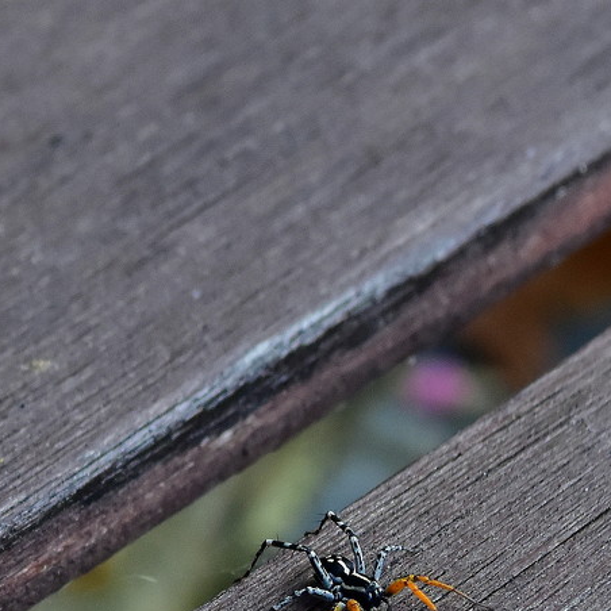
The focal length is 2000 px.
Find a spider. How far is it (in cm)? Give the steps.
Location: (357, 585)
Edges: (257, 556), (484, 604)
Size in the image = √((484 − 257)² + (604 − 556)²) = 232 px
Actual size ≈ 2.0 cm
Distance from the camera = focal length × actual size / size in the image = 2000 × 2.0 / 232 = 17.2 cm
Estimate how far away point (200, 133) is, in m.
0.203
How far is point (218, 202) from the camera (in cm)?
19.7
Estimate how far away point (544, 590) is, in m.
0.167
